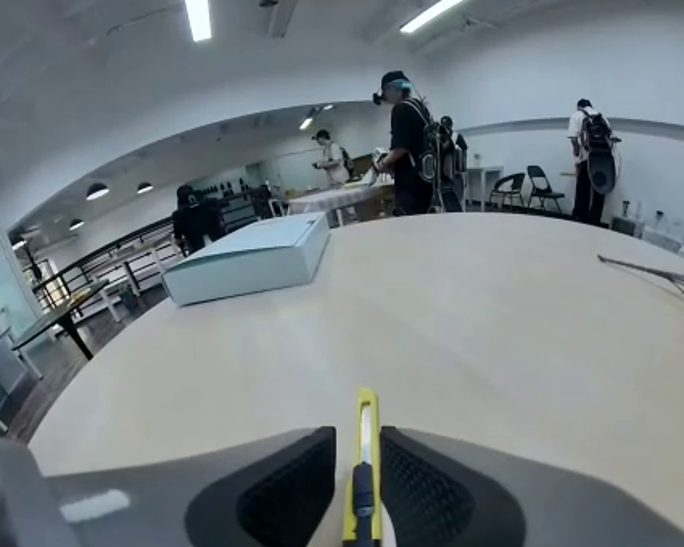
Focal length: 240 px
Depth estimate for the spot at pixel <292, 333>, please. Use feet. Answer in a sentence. The camera is 0.8ft from the spot at pixel <292, 333>.
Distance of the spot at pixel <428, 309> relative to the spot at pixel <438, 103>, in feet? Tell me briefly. About 18.6ft, straight-line.
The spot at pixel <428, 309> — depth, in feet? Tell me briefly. 0.8ft or so.
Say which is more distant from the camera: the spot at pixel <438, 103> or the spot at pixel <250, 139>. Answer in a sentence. The spot at pixel <250, 139> is further.
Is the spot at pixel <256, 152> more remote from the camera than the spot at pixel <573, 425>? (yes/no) Yes.
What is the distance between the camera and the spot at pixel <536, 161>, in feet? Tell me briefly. 10.2ft.
